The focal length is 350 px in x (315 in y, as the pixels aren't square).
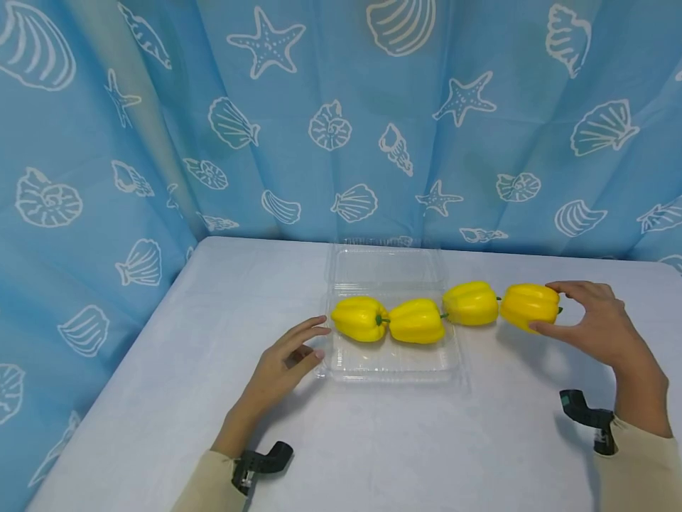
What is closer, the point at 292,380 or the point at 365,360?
the point at 292,380

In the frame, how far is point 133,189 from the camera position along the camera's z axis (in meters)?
0.576

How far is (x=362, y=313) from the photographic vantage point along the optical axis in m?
0.552

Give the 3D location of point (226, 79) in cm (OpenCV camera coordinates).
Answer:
(-17.0, -29.1, 53.7)

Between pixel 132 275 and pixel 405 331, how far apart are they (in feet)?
1.543

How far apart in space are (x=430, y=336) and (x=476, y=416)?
0.447 ft

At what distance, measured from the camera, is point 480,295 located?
578 millimetres

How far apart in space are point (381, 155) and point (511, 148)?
8.77 inches

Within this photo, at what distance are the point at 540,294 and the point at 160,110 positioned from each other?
2.330ft

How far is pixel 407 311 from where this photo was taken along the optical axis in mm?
562

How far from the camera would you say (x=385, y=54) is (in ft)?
1.631

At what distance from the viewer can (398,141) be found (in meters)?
0.595

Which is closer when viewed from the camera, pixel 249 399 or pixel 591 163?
pixel 249 399

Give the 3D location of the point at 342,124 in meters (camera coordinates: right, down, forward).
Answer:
(0.003, -0.244, 0.592)

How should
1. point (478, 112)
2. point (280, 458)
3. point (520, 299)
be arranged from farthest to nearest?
point (478, 112) > point (520, 299) > point (280, 458)

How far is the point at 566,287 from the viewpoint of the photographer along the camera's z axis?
1.568 ft

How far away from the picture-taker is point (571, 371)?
531 millimetres

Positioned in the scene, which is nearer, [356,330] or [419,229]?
[356,330]

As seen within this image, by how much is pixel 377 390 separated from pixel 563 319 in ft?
0.954

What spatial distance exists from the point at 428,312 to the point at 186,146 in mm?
553

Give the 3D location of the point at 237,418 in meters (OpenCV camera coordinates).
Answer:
(-0.133, 0.231, 0.461)

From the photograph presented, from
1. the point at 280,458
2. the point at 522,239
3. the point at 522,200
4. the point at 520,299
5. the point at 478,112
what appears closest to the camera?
the point at 280,458

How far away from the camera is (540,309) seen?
0.486 meters
